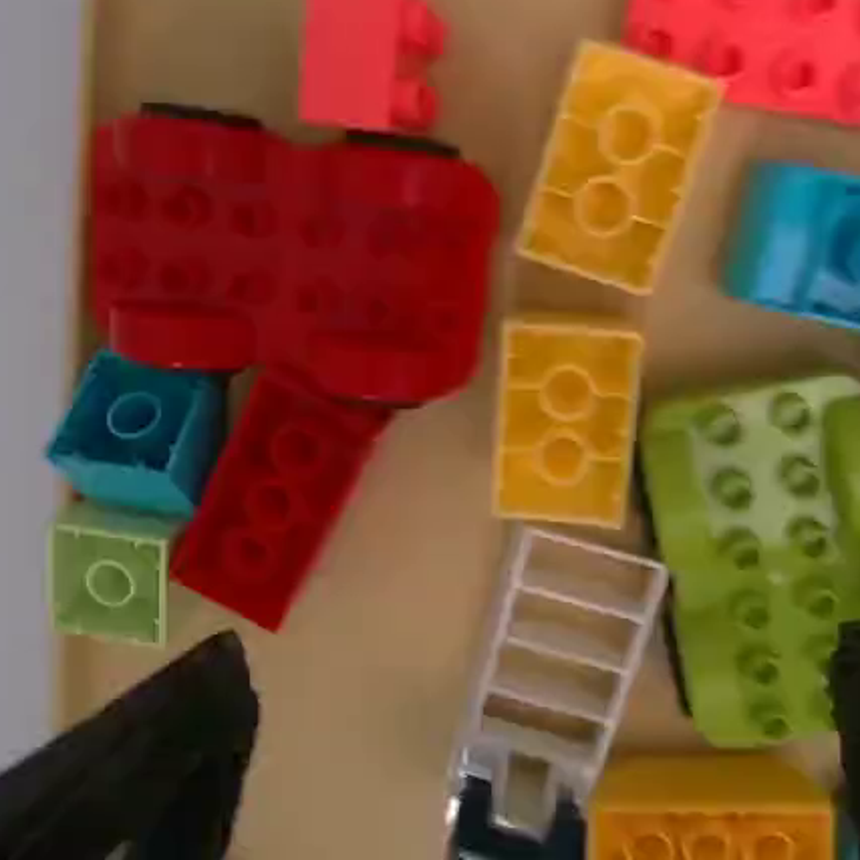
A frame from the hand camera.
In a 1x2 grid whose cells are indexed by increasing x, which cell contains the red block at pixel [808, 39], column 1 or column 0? column 1
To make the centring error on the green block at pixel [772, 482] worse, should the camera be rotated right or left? left
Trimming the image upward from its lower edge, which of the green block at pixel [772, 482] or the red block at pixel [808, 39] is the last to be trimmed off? the red block
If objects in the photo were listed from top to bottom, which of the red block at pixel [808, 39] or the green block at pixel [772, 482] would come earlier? the red block
